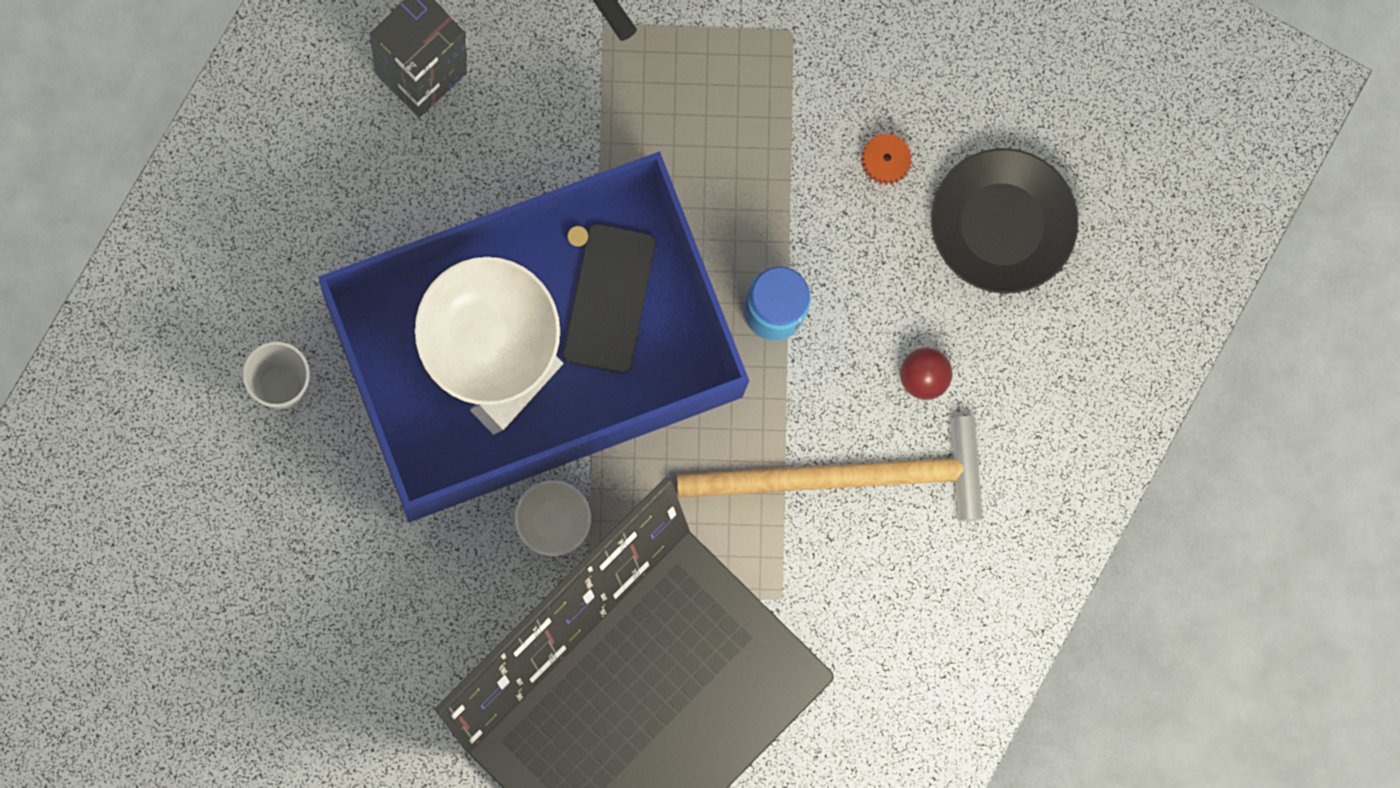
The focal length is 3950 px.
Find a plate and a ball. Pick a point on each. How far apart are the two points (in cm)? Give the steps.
Plate: pixel (1004, 220), depth ≈ 425.8 cm
Ball: pixel (926, 373), depth ≈ 417.5 cm
Offset across the image ≈ 18.8 cm
Depth offset = 425.8 - 417.5 = 8.3 cm
Distance = sqrt(offset across the image^2 + depth offset^2) = sqrt(18.8^2 + 8.3^2) = 20.6 cm
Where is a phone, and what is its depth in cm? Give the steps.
Pixel: (609, 298)
Opposite edges: (595, 368), (623, 228)
Size in the image = sqrt((623 - 595)^2 + (368 - 228)^2) = 143 px
True size ≈ 15.5 cm
Depth = focal length * true size / size in the image = 3950 * 15.5 / 143 = 428.1 cm
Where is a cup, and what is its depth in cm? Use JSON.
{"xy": [276, 375], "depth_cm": 419.3}
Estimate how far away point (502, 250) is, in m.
4.225
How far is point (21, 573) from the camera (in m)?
4.152
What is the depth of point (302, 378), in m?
4.163
